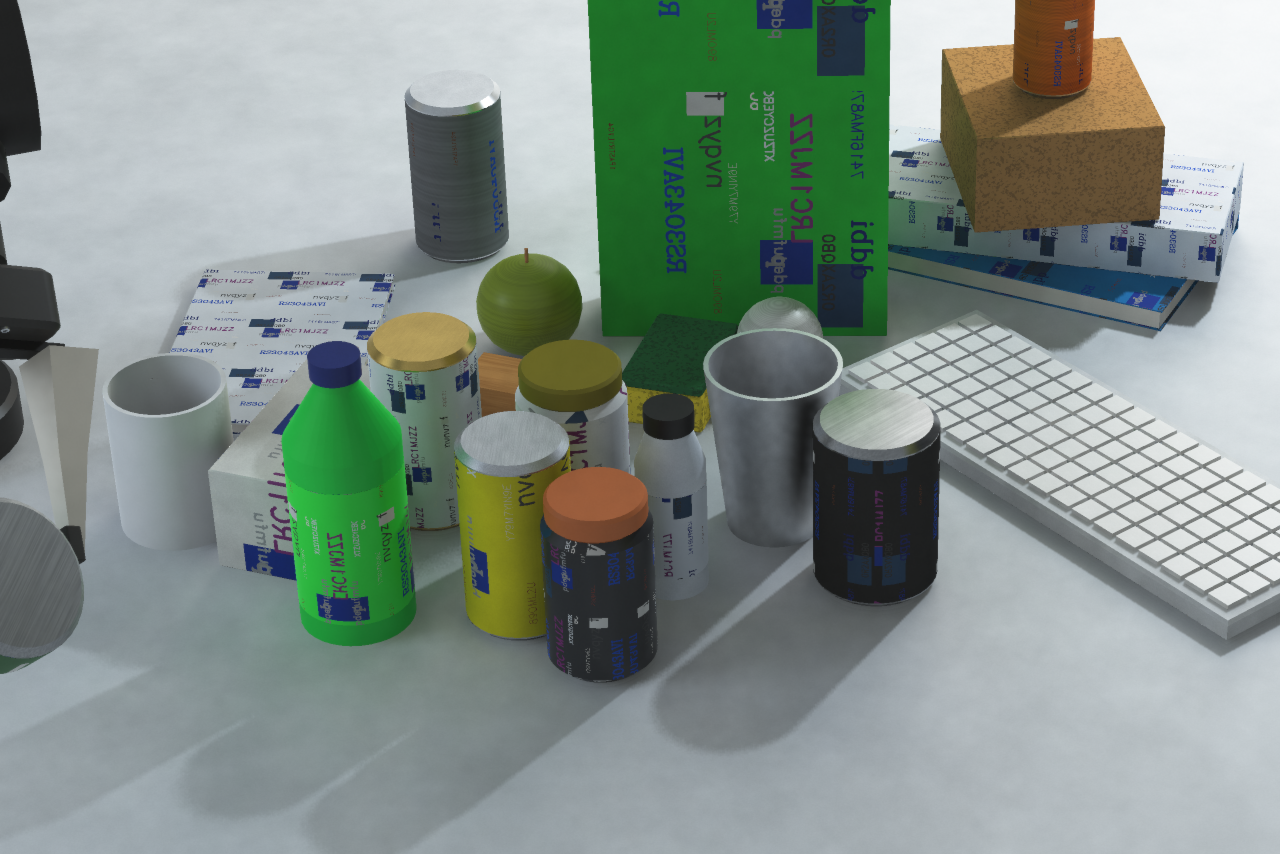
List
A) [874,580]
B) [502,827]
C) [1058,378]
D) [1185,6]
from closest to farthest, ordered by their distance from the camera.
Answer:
[502,827], [874,580], [1058,378], [1185,6]

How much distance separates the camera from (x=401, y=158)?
2.39 metres

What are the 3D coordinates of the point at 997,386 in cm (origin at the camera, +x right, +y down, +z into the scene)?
(22.9, -2.6, 205.9)

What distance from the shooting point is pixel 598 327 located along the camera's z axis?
217.1cm

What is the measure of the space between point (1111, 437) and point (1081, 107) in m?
0.26

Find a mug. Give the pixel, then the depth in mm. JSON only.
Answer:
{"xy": [167, 446], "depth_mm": 1922}

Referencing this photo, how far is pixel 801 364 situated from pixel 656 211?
0.21 m

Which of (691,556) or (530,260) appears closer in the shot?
(691,556)

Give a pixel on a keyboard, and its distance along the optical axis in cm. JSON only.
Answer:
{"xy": [1095, 467], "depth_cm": 197.7}

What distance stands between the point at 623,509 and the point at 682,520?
96 mm

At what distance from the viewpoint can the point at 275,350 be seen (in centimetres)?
214.1

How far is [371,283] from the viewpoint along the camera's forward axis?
2.21 meters

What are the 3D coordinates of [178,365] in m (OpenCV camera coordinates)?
(-0.284, -0.038, 1.974)

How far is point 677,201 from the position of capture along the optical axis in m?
2.10

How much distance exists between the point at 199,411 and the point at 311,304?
0.934 feet

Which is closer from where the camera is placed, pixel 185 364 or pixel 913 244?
pixel 185 364

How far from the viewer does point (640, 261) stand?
6.979ft

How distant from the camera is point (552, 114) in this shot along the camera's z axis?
2.44 meters

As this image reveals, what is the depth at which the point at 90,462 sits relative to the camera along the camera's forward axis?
6.723 feet
